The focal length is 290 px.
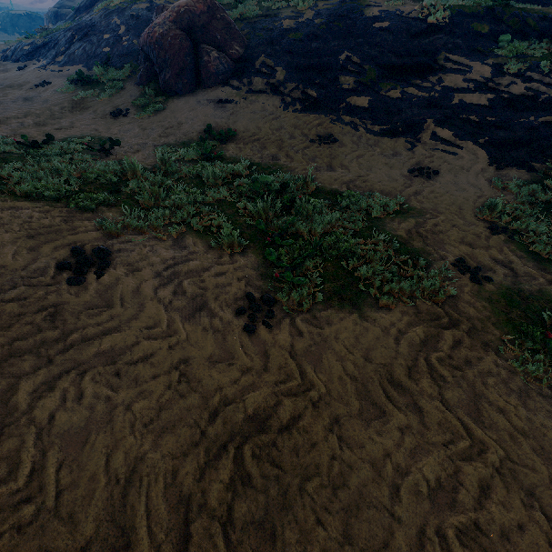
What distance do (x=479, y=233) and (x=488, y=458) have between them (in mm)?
4003

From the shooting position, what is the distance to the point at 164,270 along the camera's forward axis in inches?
141

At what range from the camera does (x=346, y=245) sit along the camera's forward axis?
427 cm

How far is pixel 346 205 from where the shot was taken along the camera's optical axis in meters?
5.55

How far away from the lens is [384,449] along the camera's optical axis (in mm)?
2230

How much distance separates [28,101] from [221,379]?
14084 millimetres

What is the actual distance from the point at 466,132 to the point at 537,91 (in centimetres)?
225

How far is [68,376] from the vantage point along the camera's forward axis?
2.29m

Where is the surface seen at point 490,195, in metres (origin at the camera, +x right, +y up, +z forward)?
(4.45, 1.68, 6.08)

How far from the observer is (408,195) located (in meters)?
6.13

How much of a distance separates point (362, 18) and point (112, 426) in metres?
13.7

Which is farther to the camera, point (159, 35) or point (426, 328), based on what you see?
point (159, 35)

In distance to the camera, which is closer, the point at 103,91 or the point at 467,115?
the point at 467,115

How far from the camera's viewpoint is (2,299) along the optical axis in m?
2.71

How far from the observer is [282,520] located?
6.13 ft

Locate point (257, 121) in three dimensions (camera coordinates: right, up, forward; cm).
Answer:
(-56, 467, 878)

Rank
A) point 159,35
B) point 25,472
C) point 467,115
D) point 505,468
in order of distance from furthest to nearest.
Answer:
point 159,35, point 467,115, point 505,468, point 25,472

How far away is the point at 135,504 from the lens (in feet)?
5.93

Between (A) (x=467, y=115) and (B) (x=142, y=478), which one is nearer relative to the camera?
(B) (x=142, y=478)

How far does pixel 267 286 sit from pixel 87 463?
7.55ft

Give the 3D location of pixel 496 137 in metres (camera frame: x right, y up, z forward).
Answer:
(5.41, 3.39, 7.18)

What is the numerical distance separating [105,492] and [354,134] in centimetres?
895

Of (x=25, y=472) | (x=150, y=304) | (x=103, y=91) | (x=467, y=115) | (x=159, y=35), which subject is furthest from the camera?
(x=103, y=91)
